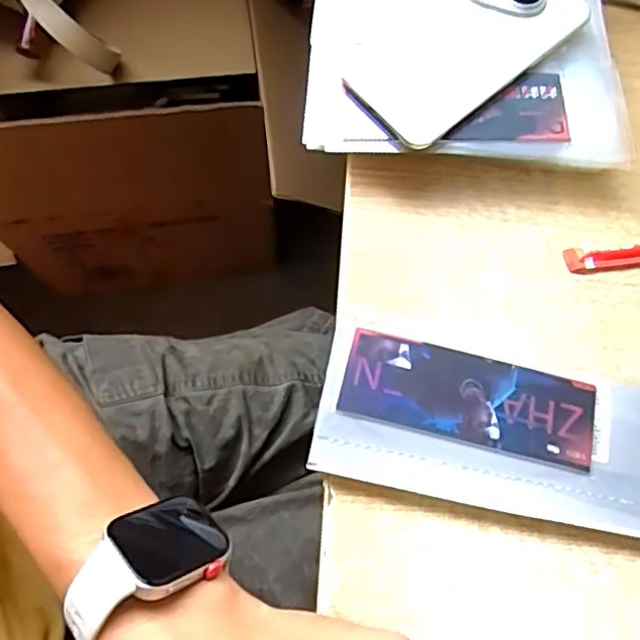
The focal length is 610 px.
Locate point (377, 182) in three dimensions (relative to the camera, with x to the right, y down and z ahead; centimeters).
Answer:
(3.5, -8.4, 36.7)

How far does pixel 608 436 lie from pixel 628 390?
31 mm

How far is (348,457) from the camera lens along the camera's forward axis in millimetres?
321

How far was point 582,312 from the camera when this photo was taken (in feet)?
1.141

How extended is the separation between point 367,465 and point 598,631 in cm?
13.7

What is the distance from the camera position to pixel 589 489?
0.315m

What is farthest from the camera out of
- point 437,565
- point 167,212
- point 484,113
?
point 167,212

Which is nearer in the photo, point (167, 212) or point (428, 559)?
point (428, 559)

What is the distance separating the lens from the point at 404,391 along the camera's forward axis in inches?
12.89

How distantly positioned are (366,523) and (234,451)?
0.649 feet

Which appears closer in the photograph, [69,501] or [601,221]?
[69,501]

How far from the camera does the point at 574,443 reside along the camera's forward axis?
0.321 m

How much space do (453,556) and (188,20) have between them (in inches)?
36.00

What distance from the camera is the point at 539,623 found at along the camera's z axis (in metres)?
0.304

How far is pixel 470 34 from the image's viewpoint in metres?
0.355

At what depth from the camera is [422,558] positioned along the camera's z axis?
310 millimetres

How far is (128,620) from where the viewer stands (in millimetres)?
223

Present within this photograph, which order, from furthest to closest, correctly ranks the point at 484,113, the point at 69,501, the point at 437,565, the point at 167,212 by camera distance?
the point at 167,212 > the point at 484,113 > the point at 437,565 > the point at 69,501

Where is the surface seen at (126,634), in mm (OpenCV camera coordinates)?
(-67, 109, 221)

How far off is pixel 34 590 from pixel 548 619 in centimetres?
31.3

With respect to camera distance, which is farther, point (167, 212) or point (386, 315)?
point (167, 212)

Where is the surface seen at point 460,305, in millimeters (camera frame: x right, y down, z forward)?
(80, -8, 342)
